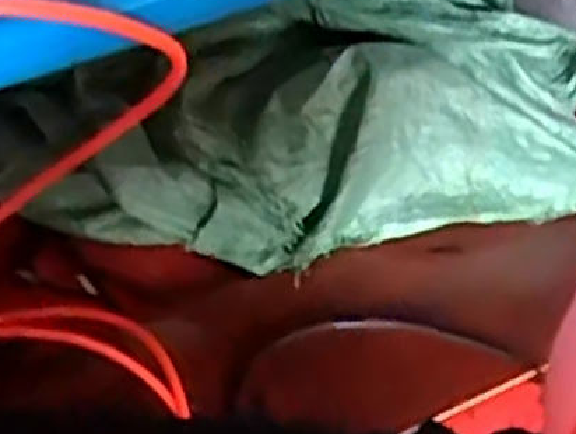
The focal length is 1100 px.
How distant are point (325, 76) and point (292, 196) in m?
0.127

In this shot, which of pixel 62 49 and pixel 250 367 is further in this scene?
pixel 250 367

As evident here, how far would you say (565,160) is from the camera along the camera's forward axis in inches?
44.98

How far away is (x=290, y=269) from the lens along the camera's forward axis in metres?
1.089

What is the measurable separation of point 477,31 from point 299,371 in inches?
15.61

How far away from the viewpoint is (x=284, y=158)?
110.3 centimetres

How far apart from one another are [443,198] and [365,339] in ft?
0.620

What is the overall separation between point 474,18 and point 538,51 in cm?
7.6

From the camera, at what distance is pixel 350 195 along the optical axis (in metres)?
1.098

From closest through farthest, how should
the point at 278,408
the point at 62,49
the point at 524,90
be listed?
1. the point at 62,49
2. the point at 278,408
3. the point at 524,90

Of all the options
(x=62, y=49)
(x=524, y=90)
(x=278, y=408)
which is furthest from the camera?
(x=524, y=90)

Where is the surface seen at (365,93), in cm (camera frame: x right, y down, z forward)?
(7.6, -12.2, 108.1)

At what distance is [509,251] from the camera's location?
44.68 inches

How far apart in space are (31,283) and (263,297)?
0.748ft

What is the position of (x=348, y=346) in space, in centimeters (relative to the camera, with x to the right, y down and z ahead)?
(5.7, 12.1, 103.2)

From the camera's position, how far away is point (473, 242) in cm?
114.0

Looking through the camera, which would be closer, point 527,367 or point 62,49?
point 62,49

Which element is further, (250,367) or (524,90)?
(524,90)

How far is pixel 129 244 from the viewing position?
3.622 ft

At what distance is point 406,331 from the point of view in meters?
1.056

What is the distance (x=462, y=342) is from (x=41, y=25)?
0.636 metres

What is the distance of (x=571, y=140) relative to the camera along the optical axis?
1.139 metres

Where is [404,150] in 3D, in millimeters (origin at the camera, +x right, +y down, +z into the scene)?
(117, -67, 1110)
